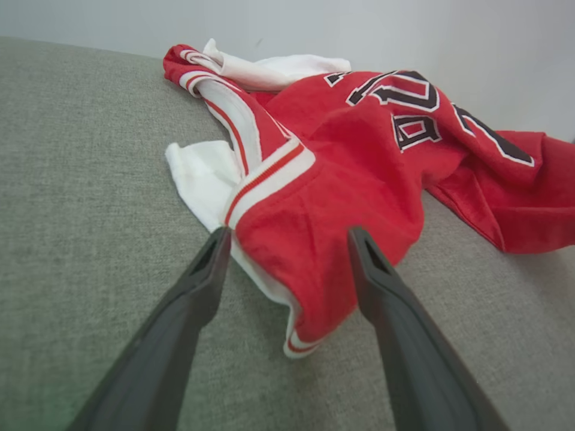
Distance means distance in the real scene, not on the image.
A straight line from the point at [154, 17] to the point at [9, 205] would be 0.404 m long.
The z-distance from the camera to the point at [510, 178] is 0.206 m.
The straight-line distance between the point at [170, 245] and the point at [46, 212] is 0.045 m.
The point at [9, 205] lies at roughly 0.098 m from the camera.
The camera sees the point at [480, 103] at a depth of 0.743 m.
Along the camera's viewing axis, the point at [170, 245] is 0.114 m out.
